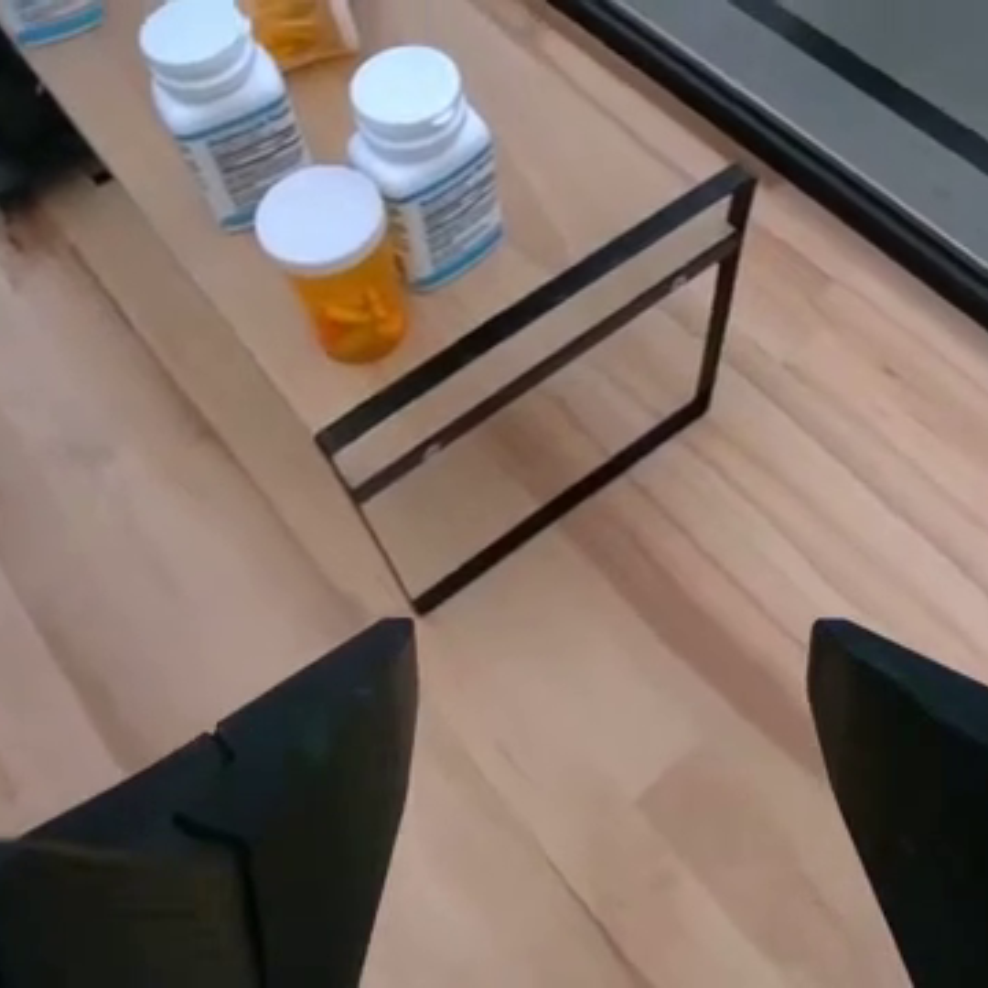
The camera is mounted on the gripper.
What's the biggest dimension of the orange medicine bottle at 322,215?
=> 74 mm
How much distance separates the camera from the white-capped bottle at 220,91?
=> 337 mm
